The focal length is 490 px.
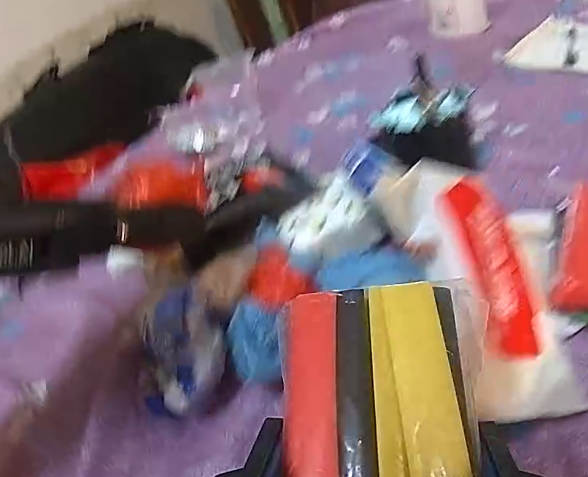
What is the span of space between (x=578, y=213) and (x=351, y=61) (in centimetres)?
49.0

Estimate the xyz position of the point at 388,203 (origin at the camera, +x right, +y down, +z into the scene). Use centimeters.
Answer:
(4.3, -1.6, 22.3)

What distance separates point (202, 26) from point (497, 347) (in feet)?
6.638

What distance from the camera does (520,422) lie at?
0.160m

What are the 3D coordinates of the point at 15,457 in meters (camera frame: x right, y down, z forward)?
(-0.184, 0.129, 0.252)

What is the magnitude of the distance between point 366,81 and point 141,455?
46.6 centimetres

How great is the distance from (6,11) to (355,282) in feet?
5.611

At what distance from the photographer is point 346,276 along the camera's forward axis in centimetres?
20.4

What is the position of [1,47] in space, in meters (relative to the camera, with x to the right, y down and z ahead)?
(-0.992, -0.661, 1.333)

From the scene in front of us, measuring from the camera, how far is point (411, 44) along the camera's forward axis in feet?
2.037

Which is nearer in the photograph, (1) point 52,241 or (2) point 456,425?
(2) point 456,425

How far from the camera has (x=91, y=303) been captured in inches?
14.03

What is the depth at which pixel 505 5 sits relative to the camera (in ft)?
2.092

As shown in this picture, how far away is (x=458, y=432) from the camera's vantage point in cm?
9.4

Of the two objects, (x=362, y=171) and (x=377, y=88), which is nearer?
(x=362, y=171)

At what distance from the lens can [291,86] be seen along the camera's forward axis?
2.044 feet

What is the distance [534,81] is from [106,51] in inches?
58.22

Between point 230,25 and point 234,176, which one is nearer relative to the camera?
point 234,176

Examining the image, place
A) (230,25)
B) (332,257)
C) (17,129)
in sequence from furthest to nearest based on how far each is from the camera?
1. (230,25)
2. (17,129)
3. (332,257)

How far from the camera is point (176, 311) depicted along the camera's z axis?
24.2 centimetres

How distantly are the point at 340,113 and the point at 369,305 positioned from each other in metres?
0.386

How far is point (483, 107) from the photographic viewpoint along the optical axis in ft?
1.293

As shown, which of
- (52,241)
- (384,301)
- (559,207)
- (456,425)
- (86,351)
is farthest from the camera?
(86,351)
